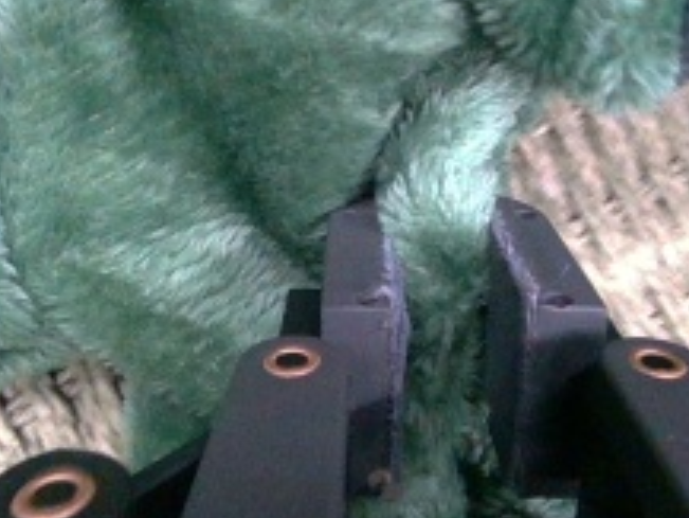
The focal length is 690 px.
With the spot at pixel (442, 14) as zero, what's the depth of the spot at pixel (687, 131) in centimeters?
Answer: 6.9 cm
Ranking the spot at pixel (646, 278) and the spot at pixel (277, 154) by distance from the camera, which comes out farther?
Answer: the spot at pixel (646, 278)
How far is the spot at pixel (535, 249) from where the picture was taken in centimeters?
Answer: 8.6 cm
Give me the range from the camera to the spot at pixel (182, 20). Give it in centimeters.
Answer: 8.8 cm
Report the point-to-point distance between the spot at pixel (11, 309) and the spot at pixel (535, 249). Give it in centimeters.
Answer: 7.2 cm
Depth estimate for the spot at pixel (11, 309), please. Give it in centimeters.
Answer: 9.8 cm
